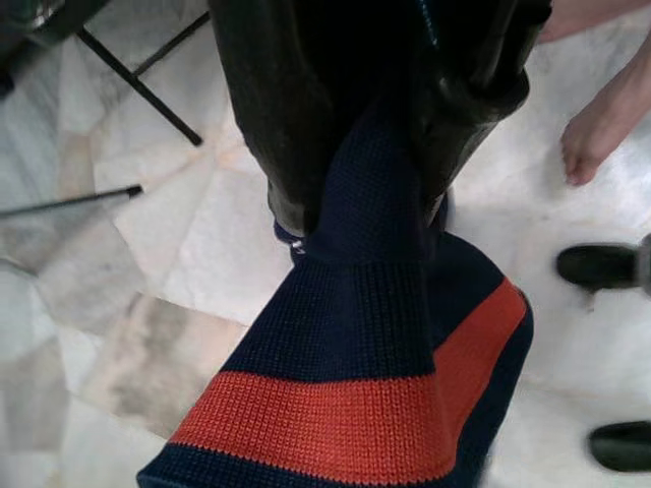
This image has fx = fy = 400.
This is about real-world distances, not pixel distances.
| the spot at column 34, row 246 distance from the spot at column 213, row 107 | 58.9 cm |
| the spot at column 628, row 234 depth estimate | 58.9 cm |
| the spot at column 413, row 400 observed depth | 6.6 cm |
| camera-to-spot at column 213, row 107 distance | 84.2 cm |
